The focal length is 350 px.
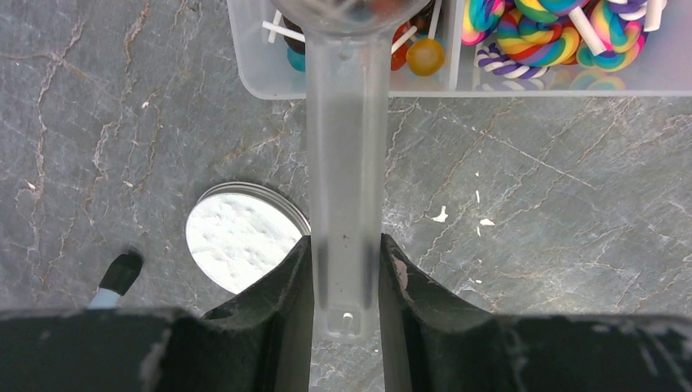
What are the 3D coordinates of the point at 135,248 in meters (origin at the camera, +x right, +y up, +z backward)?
(-0.157, -0.037, -0.255)

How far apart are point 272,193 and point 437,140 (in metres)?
0.10

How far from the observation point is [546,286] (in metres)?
0.21

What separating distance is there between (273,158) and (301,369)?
132 millimetres

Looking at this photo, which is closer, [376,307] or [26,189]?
[376,307]

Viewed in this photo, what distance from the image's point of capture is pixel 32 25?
188 millimetres

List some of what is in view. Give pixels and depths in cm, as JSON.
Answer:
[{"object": "scoop", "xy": [347, 163], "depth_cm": 11.5}]

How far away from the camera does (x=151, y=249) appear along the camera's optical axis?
0.25m

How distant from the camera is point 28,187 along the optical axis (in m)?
0.24

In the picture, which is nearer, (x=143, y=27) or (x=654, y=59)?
(x=654, y=59)

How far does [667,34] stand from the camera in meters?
0.14

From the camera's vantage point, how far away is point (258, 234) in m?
0.21

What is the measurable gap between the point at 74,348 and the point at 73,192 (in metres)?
0.27

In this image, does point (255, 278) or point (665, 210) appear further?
point (255, 278)

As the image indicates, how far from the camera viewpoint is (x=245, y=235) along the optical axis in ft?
0.71

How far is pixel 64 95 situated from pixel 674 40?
1.003 feet

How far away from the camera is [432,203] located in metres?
0.20

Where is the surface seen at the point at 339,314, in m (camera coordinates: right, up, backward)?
(-0.004, -0.041, -0.125)
